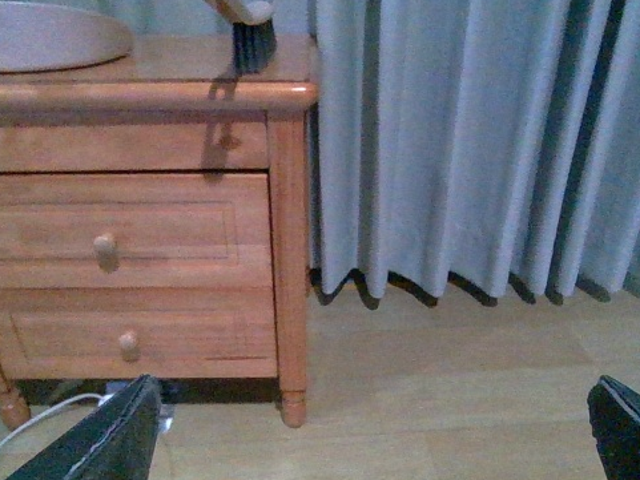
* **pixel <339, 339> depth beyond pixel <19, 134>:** 43.8 centimeters.
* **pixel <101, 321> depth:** 66.6 centimeters.
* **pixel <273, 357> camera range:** 70.1 centimeters.
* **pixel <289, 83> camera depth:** 53.6 centimeters.
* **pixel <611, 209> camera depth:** 91.6 centimeters.
